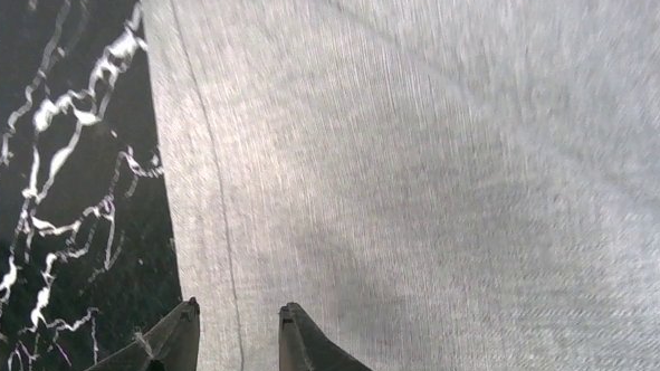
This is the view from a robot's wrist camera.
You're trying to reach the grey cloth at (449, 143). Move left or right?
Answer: right
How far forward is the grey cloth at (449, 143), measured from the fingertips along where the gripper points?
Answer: 62 mm
